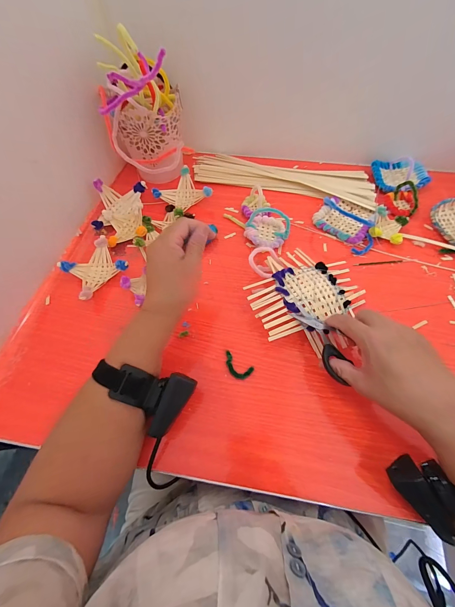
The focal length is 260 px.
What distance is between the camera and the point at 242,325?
39.0 centimetres

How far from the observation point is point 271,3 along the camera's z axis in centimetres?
46.1

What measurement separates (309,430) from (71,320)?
1.234ft

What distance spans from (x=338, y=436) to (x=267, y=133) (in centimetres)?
60.1

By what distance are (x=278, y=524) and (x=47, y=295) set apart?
1.418ft

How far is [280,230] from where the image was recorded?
1.511ft

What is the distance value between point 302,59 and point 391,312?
0.496 metres

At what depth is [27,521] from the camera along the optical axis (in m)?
0.218

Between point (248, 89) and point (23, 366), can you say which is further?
point (248, 89)

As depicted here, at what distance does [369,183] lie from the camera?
51.4 cm

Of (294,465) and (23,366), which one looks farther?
(23,366)

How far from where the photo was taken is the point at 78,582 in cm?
18.8

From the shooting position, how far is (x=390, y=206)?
0.480 metres

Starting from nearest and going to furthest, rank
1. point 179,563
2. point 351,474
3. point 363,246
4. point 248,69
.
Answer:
1. point 179,563
2. point 351,474
3. point 363,246
4. point 248,69

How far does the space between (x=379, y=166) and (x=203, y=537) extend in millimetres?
637

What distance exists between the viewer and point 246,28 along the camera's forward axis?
0.494 meters

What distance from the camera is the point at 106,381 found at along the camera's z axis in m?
0.274

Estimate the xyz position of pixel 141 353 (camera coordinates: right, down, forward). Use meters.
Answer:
(-0.092, 0.053, 0.280)

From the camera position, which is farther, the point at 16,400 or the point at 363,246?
the point at 363,246

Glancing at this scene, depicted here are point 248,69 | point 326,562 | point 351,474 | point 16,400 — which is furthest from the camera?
point 248,69

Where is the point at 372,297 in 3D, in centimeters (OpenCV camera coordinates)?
(22.3, -1.0, 40.5)

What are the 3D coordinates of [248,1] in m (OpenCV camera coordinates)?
(0.038, -0.537, 0.469)

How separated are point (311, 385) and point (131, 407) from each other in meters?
0.220
